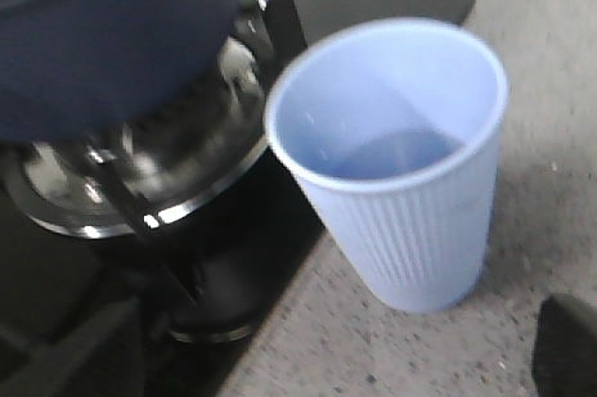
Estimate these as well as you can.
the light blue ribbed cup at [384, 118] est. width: 3.0 inches
